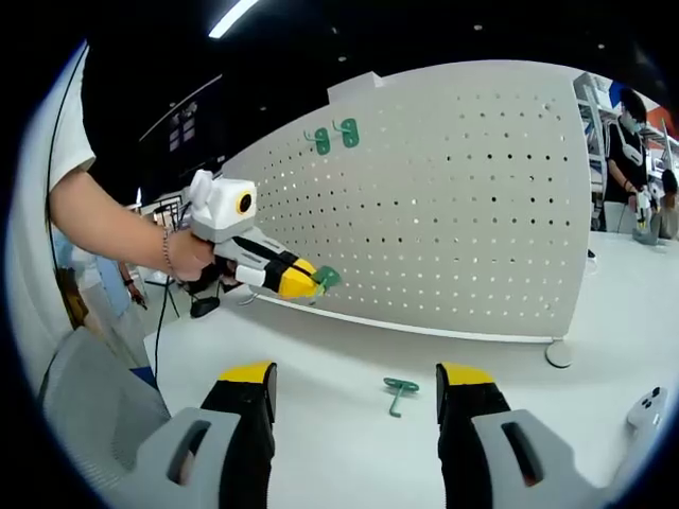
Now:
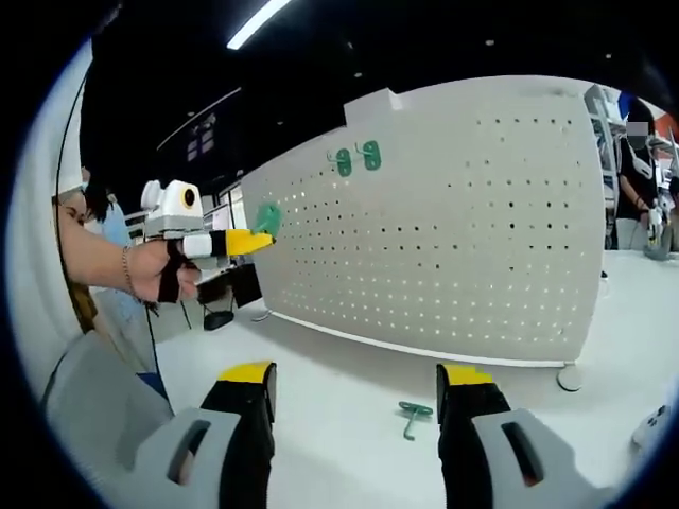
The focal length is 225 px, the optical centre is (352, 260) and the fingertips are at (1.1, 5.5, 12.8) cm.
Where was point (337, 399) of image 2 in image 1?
[324, 378]
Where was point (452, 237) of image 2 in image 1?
[434, 210]
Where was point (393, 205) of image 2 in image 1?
[372, 181]
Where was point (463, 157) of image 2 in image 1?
[443, 132]
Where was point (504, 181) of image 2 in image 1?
[485, 155]
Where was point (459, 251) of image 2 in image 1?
[441, 225]
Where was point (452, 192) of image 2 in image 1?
[432, 166]
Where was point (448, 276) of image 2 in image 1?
[430, 250]
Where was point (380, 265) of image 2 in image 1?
[361, 241]
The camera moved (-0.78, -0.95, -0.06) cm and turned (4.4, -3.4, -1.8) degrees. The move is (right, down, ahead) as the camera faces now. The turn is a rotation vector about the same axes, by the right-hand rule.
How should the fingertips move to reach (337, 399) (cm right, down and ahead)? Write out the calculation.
Match in image 1: (324, 378)
Lens distortion: too large to triangulate
Depth: about 26.8 cm
Right of the camera: about -2.0 cm
Down from the camera: about 19.3 cm
Offset = (right, down, depth) - fingertips = (-2.0, 19.3, 26.8) - (1.1, 5.5, 12.8) = (-3.1, 13.8, 14.0) cm
Would closing now pinch that exact spot? no
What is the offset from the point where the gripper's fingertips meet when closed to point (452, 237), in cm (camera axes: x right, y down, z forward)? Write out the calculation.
Match in image 1: (434, 210)
Lens distortion: small
Corrected for the turn = (434, 210) rotated by (-4.4, 3.4, 1.8) degrees = (450, 230)
Disparity in y = 230 - 237 = -7 px, too small to triangulate
Depth: about 26.8 cm
Right of the camera: about 12.9 cm
Down from the camera: about -3.0 cm
Offset = (right, down, depth) - fingertips = (12.9, -3.0, 26.8) - (1.1, 5.5, 12.8) = (11.8, -8.5, 14.0) cm
Would closing now pinch that exact spot? no
